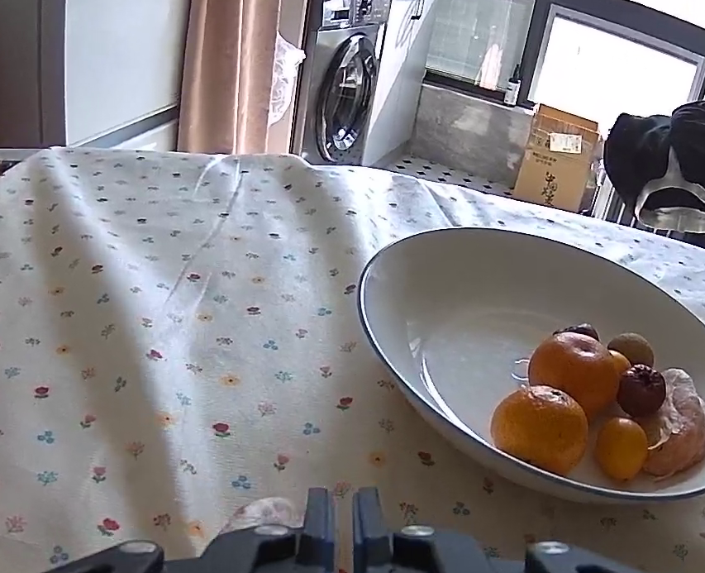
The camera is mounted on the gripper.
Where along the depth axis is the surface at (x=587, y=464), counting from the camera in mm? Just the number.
246
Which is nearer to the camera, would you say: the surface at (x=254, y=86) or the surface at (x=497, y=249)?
surface at (x=497, y=249)
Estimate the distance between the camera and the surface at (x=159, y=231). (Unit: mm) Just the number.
377
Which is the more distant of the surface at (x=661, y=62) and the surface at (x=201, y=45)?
surface at (x=661, y=62)
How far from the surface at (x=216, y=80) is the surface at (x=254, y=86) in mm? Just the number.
114
